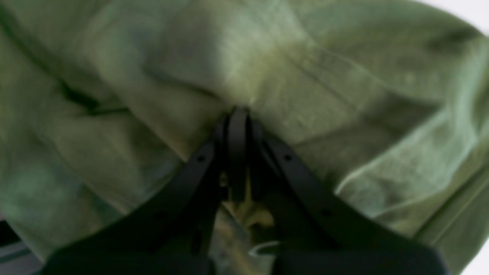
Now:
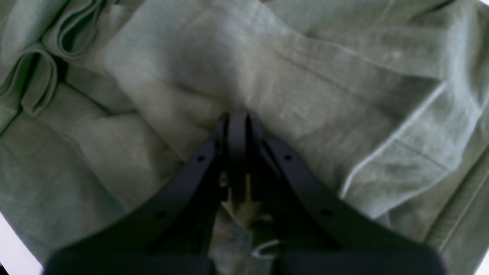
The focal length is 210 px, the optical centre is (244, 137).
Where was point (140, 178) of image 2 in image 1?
[186, 50]
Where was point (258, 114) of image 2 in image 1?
moved
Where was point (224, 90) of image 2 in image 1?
moved
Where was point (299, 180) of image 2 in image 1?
on the gripper
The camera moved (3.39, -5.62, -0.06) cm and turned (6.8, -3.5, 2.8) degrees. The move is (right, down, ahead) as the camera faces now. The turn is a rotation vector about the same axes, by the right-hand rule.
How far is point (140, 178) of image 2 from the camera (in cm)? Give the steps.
Same point in image 1: (186, 50)
Lens distortion: small
Corrected for the turn = (186, 50) rotated by (-6.8, 3.5, -2.8) degrees = (198, 81)
Disparity in y = 81 - 178 = -97 px
Pixels from centre = 81 - 137 = -56 px
Depth = (focal length * move down - pixels from centre * move ahead) / disparity = (210 * (-5.62) - (-56) * (-0.06)) / (-97) = (-1180.2 - 3.36) / (-97) = -1183.56 / (-97) = 12.2 cm
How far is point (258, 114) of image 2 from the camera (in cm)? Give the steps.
Same point in image 1: it moved, so can't triangulate
Estimated depth ≈ 11.6 cm
